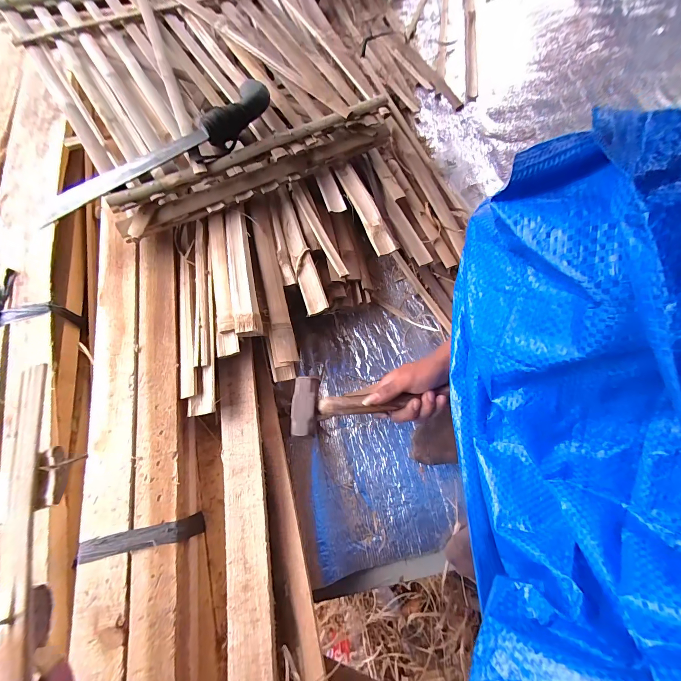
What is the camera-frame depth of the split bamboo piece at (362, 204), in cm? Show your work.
Edge pixels: (342, 167), (389, 254)
Physical size across the line of sight: about 17.5 cm
Size in the image = sqrt((389 - 342)^2 + (254 - 167)^2) = 99 px
Focal length: about 310 px
Distance from the camera = focal length * physical size / size in the image = 310 * 17.5 / 99 = 54.8 cm
